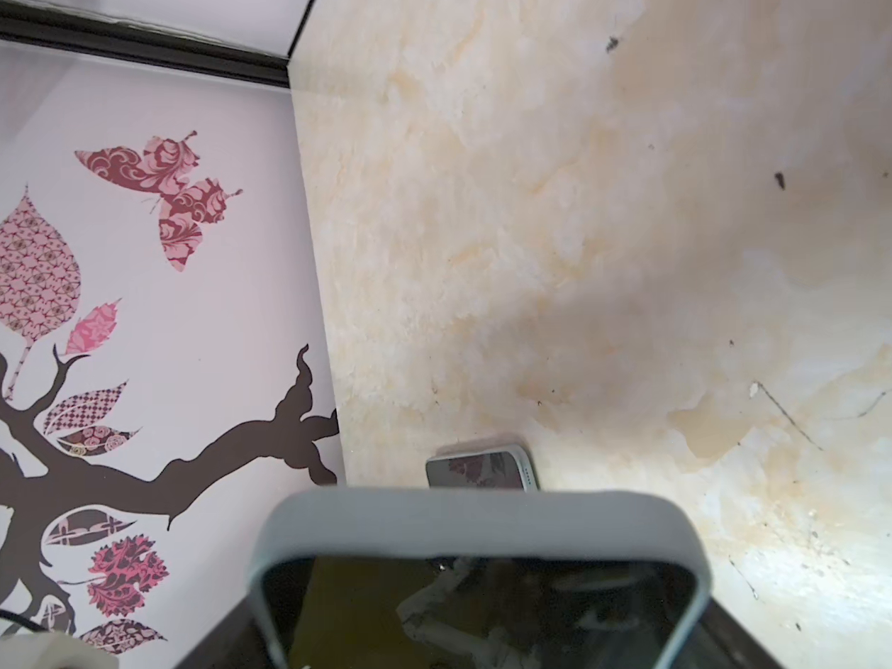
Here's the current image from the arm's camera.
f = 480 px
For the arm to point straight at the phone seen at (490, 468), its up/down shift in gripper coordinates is 16.0 cm down.
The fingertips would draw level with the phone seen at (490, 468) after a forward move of 22.5 cm.
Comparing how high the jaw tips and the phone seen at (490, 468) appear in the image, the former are lower.
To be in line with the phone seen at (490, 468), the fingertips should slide 0.9 cm right.
